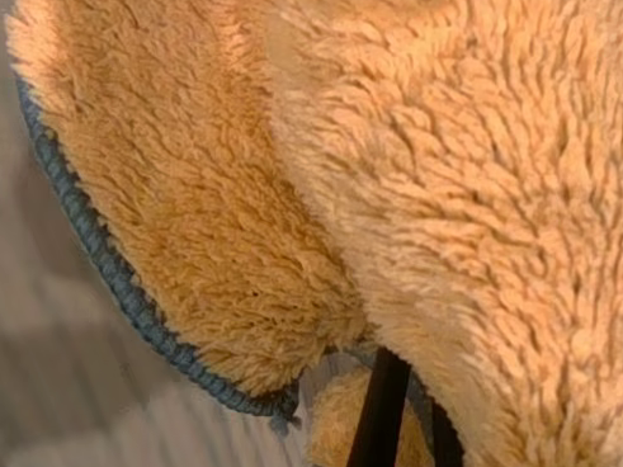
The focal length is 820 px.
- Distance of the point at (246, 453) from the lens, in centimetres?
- 20.4 cm.
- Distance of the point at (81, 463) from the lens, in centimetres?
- 20.2 cm.
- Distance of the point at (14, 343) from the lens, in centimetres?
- 18.7 cm.
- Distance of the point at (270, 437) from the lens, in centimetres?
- 20.2 cm.
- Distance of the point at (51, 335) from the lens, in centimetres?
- 18.7 cm.
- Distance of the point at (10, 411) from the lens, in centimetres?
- 19.4 cm.
